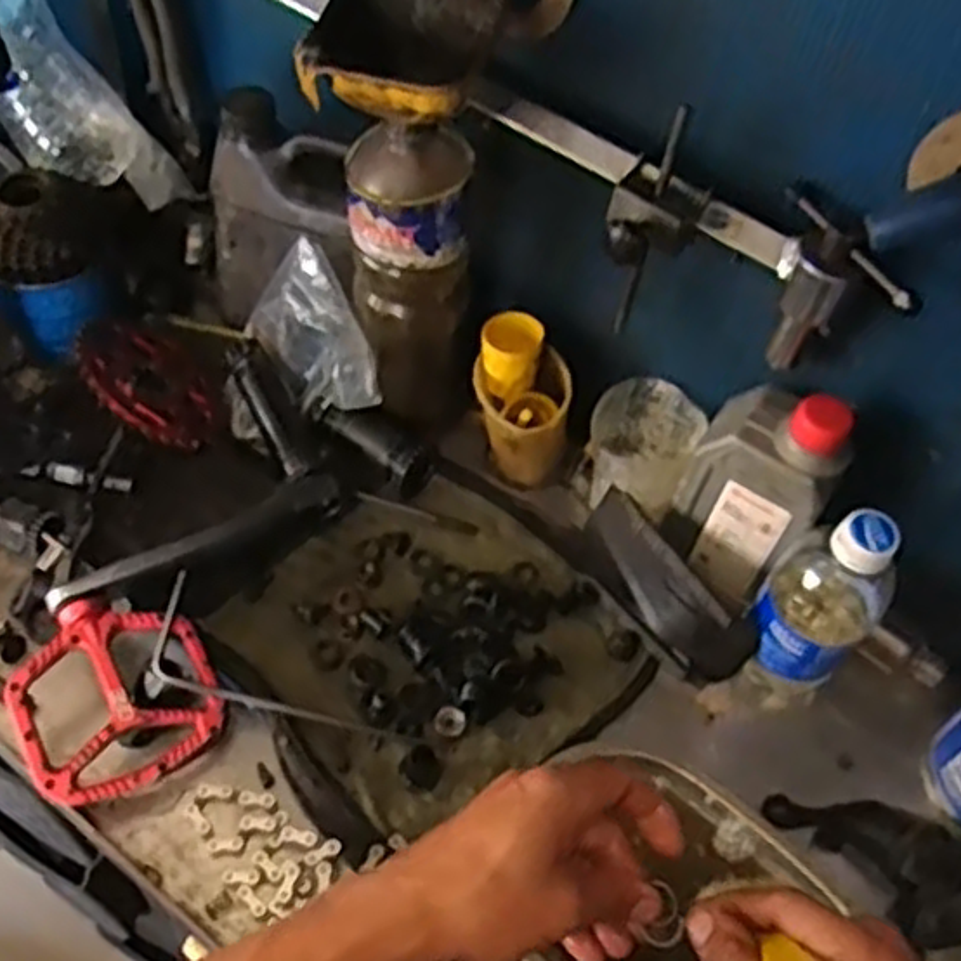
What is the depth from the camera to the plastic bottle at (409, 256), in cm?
67.9
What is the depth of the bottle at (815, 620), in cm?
63.6
